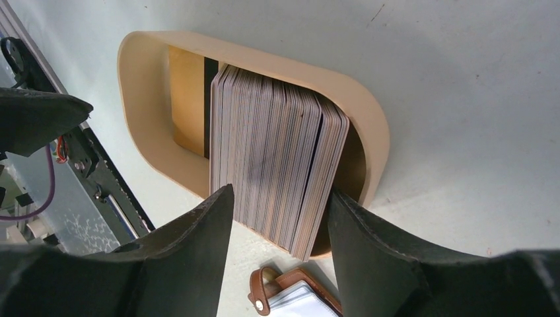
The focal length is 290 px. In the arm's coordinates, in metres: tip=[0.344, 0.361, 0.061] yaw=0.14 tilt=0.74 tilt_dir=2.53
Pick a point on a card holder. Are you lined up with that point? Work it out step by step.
Card holder: at (279, 282)
Where the gripper would land if lowered straight down: (279, 190)
Offset right in the picture ~ -0.030 m
Offset up in the picture ~ -0.122 m
Picture right, in the arm's axes = (cos(yaw), sin(yaw)) = (cos(0.14), sin(0.14)) = (0.990, 0.140)
Picture up, in the arm's axes = (-sin(yaw), cos(yaw)) = (-0.140, 0.990)
Move = offset right * picture right + offset up * picture up = -0.030 * (0.990, 0.140) + (-0.122) * (-0.140, 0.990) = (-0.013, -0.125) m
Target = tip + move = (0.344, 0.361) + (-0.013, -0.125) = (0.331, 0.236) m
Distance to move = sqrt((-0.013)**2 + (-0.125)**2) = 0.126 m
Lined up (within 0.02 m)? 0.126 >= 0.02, so no
